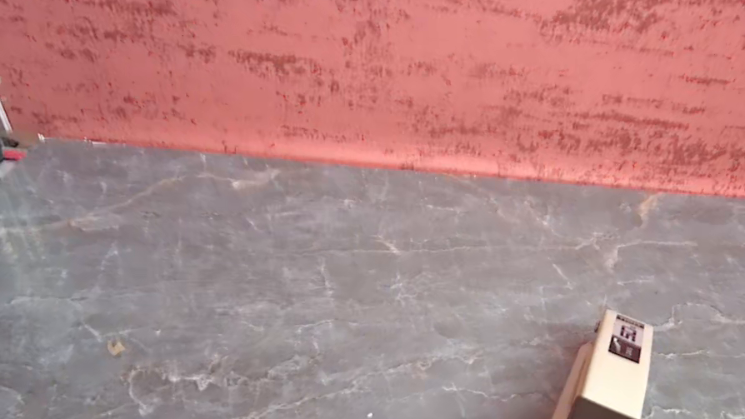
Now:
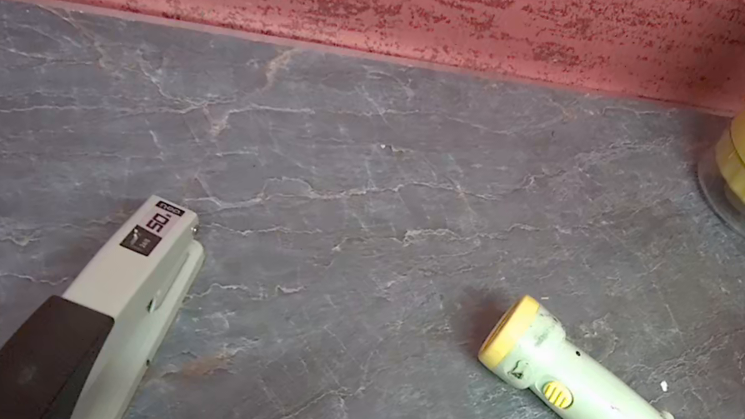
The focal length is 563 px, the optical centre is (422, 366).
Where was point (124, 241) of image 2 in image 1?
[611, 349]
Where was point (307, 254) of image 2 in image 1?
[742, 379]
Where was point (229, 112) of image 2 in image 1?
[617, 247]
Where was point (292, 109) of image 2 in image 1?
[675, 243]
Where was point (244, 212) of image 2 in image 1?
[662, 336]
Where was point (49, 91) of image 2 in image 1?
[464, 235]
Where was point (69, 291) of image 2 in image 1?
[588, 394]
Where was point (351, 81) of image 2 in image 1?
[721, 216]
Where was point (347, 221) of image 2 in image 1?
out of view
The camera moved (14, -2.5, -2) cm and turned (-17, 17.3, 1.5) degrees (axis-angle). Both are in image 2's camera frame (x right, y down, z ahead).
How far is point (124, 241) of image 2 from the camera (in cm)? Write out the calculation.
Match in image 1: (611, 349)
Lens distortion: small, but non-square pixels can throw off triangulation
Depth ~ 25.3 cm
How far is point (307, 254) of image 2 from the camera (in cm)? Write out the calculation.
Match in image 1: (742, 379)
Lens distortion: small
Without the rotation = (742, 379) rotated by (17, -17.3, -1.5) degrees = (550, 209)
Parallax in x = 550 - 307 = 243 px
Pixels from centre = 550 - 422 = 128 px
Depth = (focal length * move right - pixels from centre * move ahead) / parallax = (563 * 14 - 128 * (-2)) / 243 = (7882 - (-256)) / 243 = 8138 / 243 = 33.5 cm
